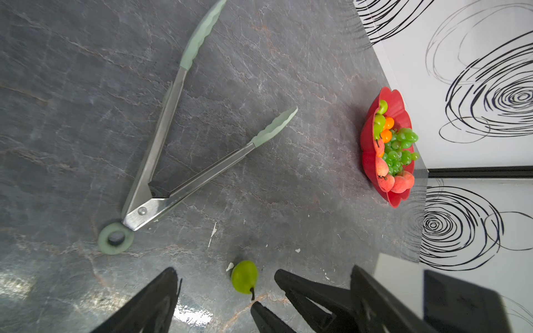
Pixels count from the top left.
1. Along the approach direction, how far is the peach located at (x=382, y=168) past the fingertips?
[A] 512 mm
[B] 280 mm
B
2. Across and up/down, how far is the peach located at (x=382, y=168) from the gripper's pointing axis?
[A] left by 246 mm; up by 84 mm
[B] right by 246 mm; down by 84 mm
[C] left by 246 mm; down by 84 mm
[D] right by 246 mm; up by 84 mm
B
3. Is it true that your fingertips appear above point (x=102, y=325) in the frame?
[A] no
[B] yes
B
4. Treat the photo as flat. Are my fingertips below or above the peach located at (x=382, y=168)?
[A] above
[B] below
B
